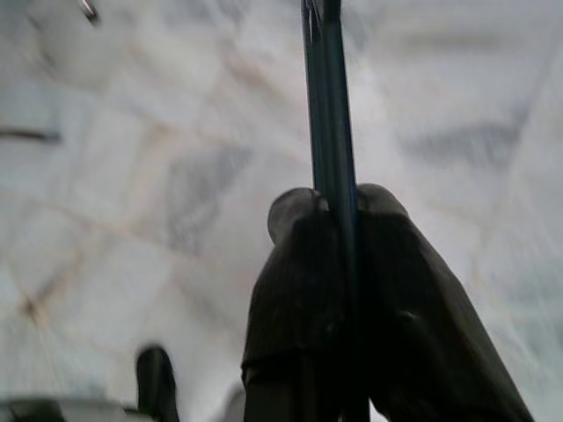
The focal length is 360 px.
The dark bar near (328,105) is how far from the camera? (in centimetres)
~8.8 cm
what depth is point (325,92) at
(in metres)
~0.089 m
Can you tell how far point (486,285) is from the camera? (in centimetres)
~58.7 cm
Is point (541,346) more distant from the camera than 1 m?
nope
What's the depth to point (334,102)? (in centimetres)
~8.8 cm
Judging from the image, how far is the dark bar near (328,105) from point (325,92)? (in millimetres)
~3 mm
